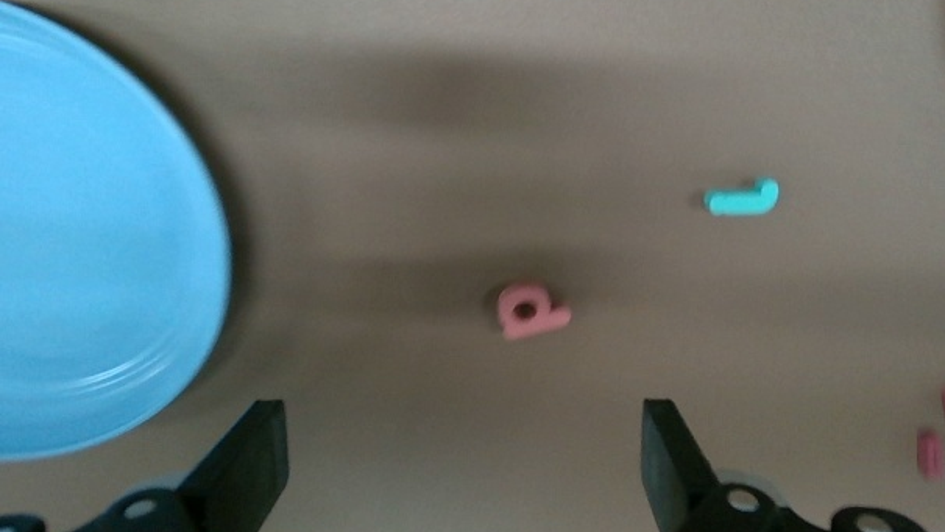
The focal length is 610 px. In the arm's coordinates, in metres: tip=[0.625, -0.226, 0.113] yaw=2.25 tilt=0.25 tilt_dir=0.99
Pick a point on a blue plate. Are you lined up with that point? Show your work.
Blue plate: at (95, 270)
Spot straight below the gripper: (459, 235)
Gap right in the picture ~ -0.158 m
Gap up in the picture ~ -0.003 m
Picture right, in the arm's axes = (cos(yaw), sin(yaw)) = (cos(2.25), sin(2.25)) = (-0.628, 0.778)
Picture up, in the arm's axes = (-sin(yaw), cos(yaw)) = (-0.778, -0.628)
Move = gap right * picture right + gap up * picture up = -0.158 * (-0.628, 0.778) + (-0.003) * (-0.778, -0.628) = (0.102, -0.121) m
Target = tip + move = (0.625, -0.226) + (0.102, -0.121) = (0.727, -0.347) m
Length of the move = sqrt(0.102**2 + (-0.121)**2) = 0.158 m
Lined up (within 0.02 m)? 0.158 >= 0.02, so no
